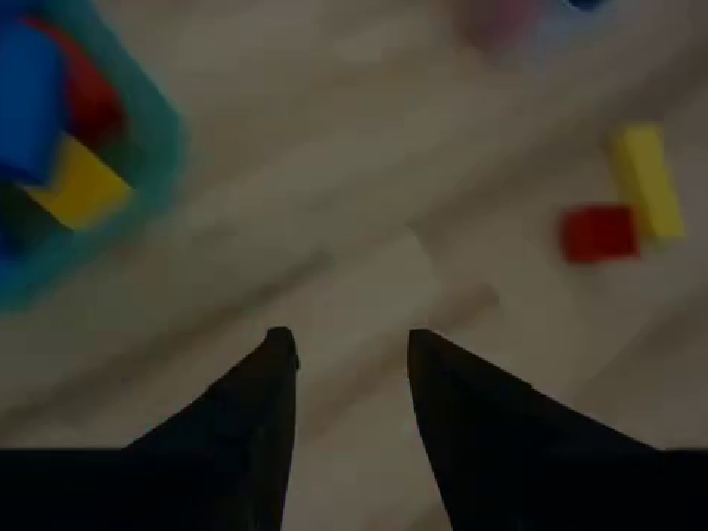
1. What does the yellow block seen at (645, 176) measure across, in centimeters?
Best guess: 3.0 centimeters.
